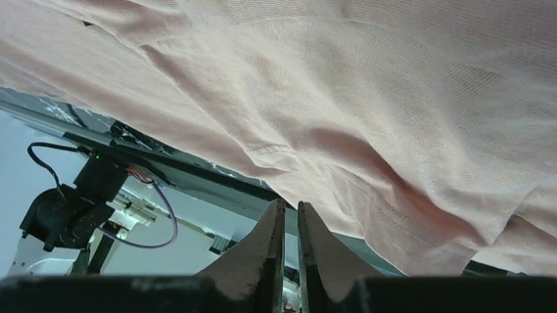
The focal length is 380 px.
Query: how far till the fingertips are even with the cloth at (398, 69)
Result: 17 mm
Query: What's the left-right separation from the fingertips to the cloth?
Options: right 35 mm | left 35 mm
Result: right 35 mm
